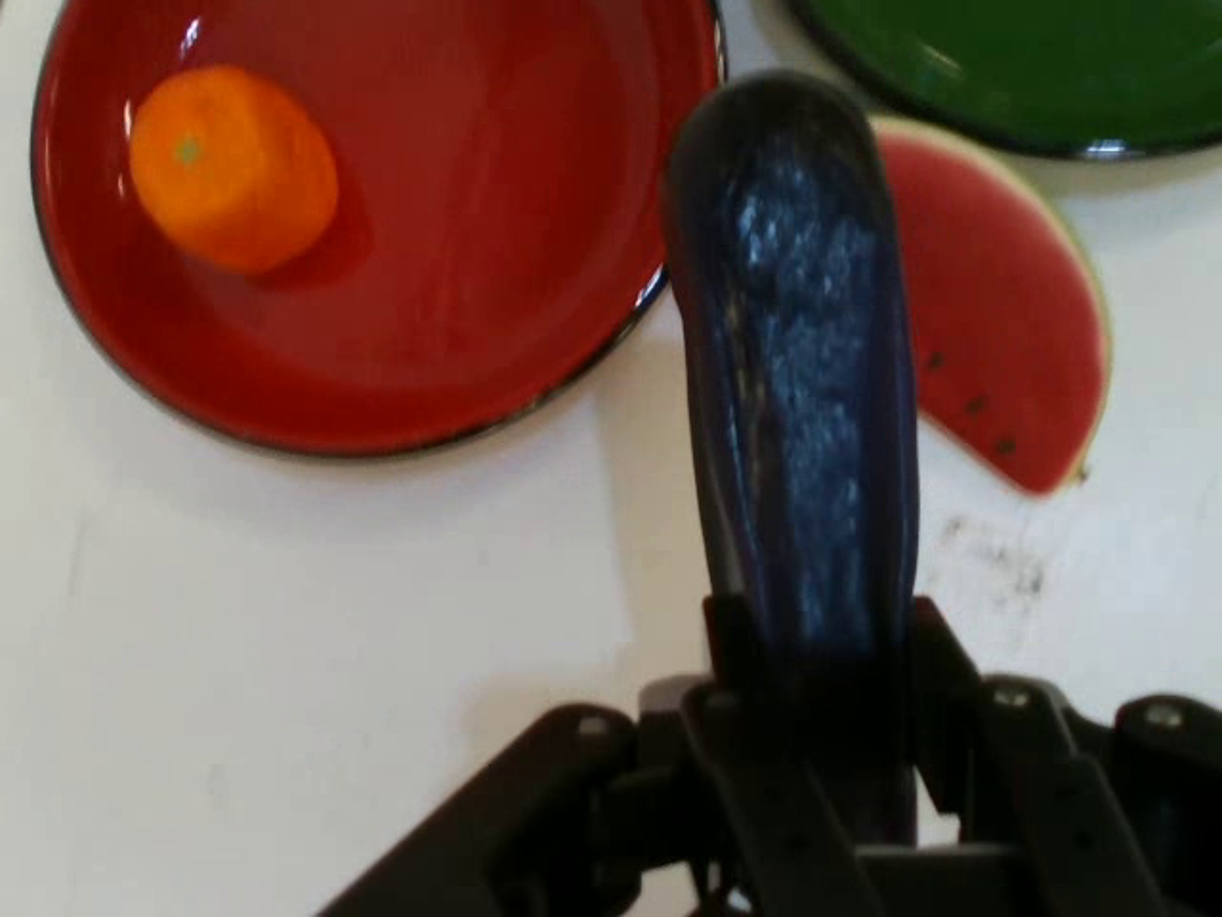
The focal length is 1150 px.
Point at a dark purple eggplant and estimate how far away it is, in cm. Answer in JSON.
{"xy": [783, 243], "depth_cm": 16.3}
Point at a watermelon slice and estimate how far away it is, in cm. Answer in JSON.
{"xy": [1012, 344], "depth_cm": 34.6}
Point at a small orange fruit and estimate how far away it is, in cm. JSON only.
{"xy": [235, 180], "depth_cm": 38.2}
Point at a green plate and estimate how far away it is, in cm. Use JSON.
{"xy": [1054, 77], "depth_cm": 38.2}
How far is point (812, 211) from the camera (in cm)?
16.4
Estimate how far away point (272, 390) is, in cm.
40.9
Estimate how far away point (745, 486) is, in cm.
16.7
